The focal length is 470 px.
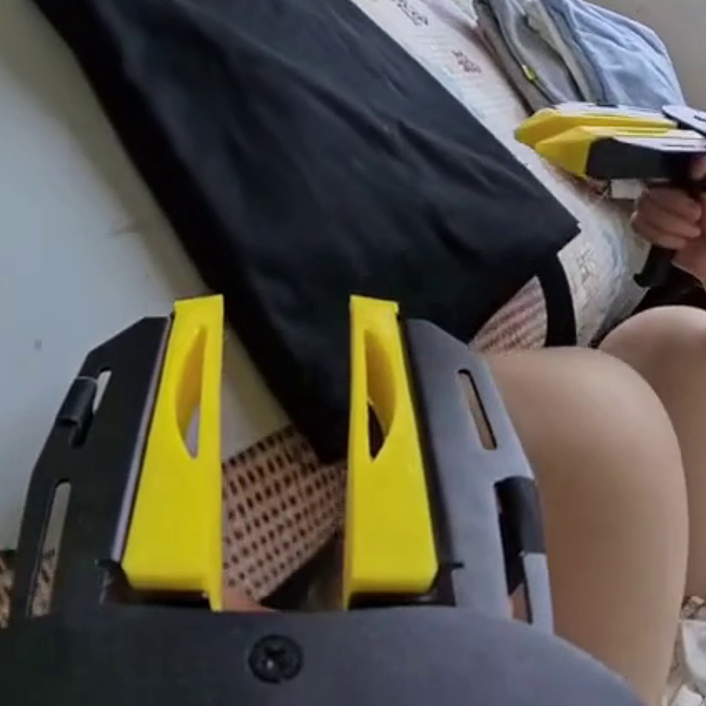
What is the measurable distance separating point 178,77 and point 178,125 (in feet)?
0.121

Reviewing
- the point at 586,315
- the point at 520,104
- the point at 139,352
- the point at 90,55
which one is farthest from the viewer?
the point at 520,104

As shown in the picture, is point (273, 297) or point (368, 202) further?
point (368, 202)

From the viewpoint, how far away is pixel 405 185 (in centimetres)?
29.1

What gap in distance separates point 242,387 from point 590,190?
1.891 ft

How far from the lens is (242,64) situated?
0.241 meters

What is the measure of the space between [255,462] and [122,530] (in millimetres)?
132

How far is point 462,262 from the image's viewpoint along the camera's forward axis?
287 millimetres

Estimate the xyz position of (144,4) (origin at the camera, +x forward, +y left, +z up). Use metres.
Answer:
(0.213, 0.122, 0.210)

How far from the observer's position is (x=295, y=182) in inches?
9.34

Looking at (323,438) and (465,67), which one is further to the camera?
(465,67)

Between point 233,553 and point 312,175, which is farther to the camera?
point 312,175

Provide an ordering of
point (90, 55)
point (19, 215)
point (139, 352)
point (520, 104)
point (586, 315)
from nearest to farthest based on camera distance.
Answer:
point (139, 352), point (19, 215), point (90, 55), point (586, 315), point (520, 104)

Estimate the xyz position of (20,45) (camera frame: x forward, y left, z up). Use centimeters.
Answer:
(19.7, 19.9, 18.4)

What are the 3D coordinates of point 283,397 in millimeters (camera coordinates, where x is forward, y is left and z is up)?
(210, 31, -20)

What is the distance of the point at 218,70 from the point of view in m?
0.230

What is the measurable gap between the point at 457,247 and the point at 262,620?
0.268 metres

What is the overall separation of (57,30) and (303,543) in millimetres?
336

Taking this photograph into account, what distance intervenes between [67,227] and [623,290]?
0.636m

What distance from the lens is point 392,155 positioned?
0.978 feet

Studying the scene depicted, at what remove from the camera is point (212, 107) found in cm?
22.0

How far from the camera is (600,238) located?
0.527 metres

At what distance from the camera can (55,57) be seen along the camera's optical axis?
8.16 inches
